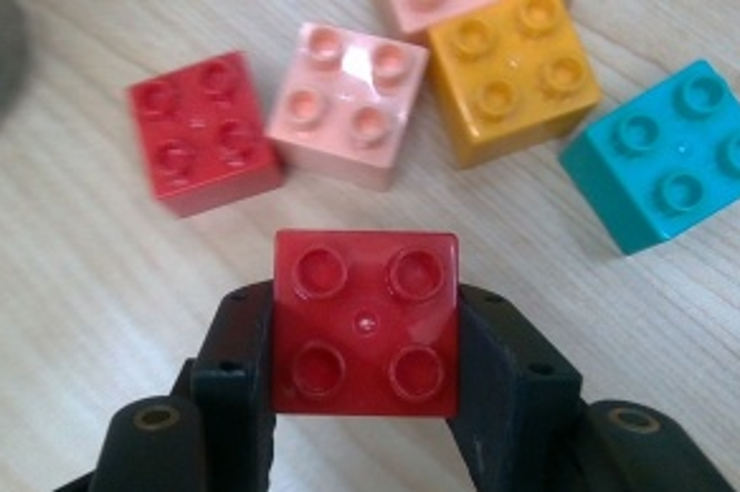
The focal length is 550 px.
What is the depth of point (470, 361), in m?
0.091
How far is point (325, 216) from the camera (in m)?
0.151
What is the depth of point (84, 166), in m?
0.160
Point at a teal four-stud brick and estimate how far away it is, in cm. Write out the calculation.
Pixel: (675, 155)
Edge pixels: (635, 100), (706, 217)
Size in pixels = sqrt((706 - 635)^2 + (217 - 100)^2) = 137 px
True size: about 3.1 cm
Depth = focal length * true size / size in pixels = 550 * 3.1 / 137 = 12.4 cm
